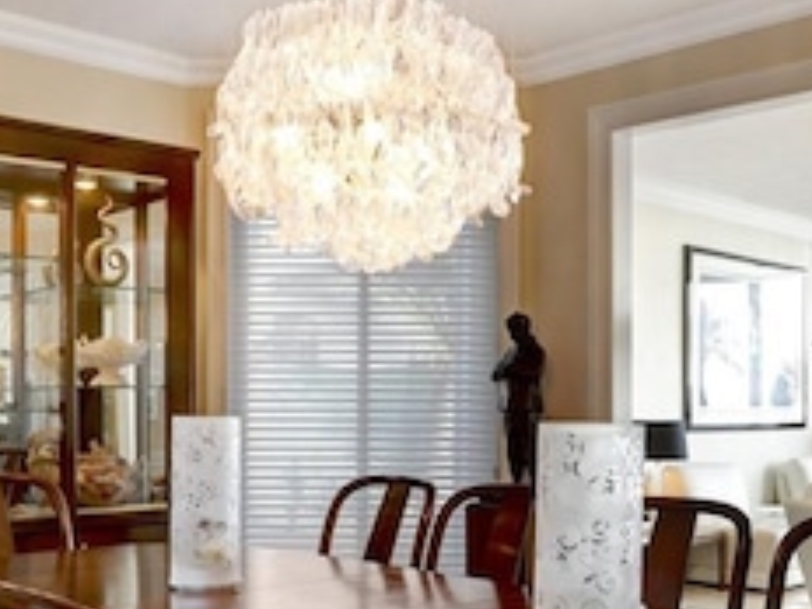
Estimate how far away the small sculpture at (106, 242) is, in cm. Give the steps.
Endpoints: (98, 208), (117, 286)
Real size ≈ 30.1 cm
Size in pixels = √((117 - 98)² + (286 - 208)²) = 80 px
Focal length ≈ 1080 px
Depth = focal length · real size / size in pixels = 1080 · 30.1 / 80 = 406.4 cm
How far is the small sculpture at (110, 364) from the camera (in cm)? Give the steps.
Endpoints: (72, 355), (144, 359)
Real size ≈ 27.0 cm
Size in pixels = √((144 - 72)² + (359 - 355)²) = 72 px
Depth = focal length · real size / size in pixels = 1080 · 27.0 / 72 = 405.0 cm
